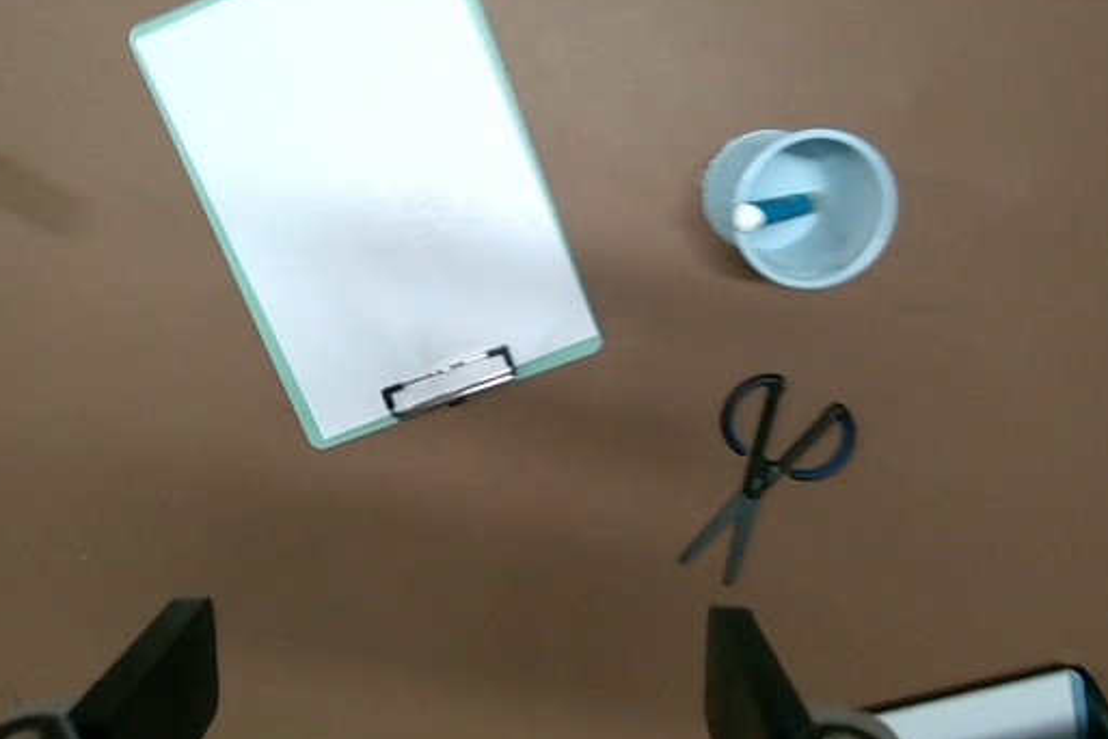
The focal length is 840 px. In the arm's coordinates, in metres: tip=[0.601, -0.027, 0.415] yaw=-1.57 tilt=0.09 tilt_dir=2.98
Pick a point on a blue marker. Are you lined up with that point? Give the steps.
Blue marker: pixel (778, 212)
Spot straight below the gripper: (510, 284)
Error right in the picture: about 0.159 m
Error up in the picture: about 0.053 m
Picture right, in the arm's axes = (cos(yaw), sin(yaw)) = (cos(-1.57), sin(-1.57)) = (0.001, -1.000)
Picture up, in the arm's axes = (-sin(yaw), cos(yaw)) = (1.000, 0.001)
Move = error right * picture right + error up * picture up = 0.159 * (0.001, -1.000) + 0.053 * (1.000, 0.001) = (0.053, -0.159) m
New position = tip + move = (0.601, -0.027) + (0.053, -0.159) = (0.654, -0.186) m
Length of the move = sqrt(0.053^2 + (-0.159)^2) = 0.168 m
Lined up (within 0.02 m)? 0.168 >= 0.02, so no
